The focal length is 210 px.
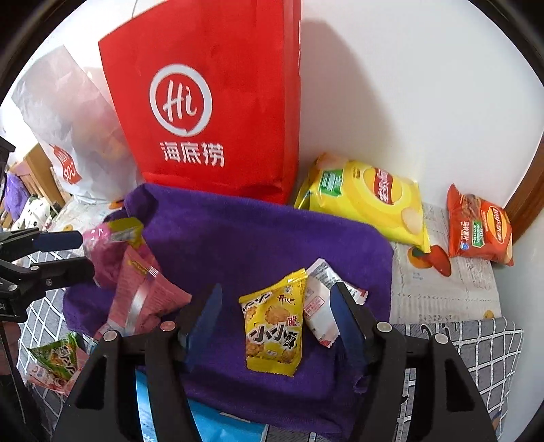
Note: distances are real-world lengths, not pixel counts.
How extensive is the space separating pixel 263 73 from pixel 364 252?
19.1 centimetres

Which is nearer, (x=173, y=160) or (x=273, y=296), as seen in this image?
(x=273, y=296)

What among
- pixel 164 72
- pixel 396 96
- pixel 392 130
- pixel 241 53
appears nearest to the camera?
pixel 241 53

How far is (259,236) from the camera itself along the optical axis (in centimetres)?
24.1

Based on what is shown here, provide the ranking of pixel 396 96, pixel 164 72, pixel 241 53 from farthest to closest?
pixel 396 96
pixel 164 72
pixel 241 53

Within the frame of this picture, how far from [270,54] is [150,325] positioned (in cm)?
23.3

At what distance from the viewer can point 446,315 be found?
6.86 inches

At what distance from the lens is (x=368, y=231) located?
21.2 centimetres

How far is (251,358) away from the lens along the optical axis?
0.380ft

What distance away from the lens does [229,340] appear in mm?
169

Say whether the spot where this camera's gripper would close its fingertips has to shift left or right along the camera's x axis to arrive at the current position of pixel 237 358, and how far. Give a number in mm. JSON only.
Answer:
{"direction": "left", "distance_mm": 36}

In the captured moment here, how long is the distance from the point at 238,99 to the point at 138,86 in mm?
127

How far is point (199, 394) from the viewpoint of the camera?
11.2 cm

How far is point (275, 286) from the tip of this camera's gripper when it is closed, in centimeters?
4.5

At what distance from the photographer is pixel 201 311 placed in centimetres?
8.3

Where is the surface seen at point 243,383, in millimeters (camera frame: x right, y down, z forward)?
(-28, 130, 143)

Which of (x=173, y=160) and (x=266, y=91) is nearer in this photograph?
(x=266, y=91)

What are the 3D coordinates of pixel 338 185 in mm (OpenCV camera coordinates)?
(74, -55, 240)

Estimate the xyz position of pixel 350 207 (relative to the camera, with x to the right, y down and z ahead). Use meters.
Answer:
(0.085, -0.027, 0.230)

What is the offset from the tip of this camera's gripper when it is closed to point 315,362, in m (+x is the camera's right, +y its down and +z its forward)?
(0.032, 0.075, 0.022)

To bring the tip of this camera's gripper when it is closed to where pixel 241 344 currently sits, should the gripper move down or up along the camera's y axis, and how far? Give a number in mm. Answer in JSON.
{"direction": "down", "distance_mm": 65}

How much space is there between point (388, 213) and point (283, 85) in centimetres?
18.7

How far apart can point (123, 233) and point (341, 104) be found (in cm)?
29.6

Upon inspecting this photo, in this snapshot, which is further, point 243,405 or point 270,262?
point 270,262

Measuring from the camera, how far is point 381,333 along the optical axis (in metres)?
0.064

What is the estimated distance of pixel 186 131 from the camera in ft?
0.630

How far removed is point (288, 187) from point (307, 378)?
20.2cm
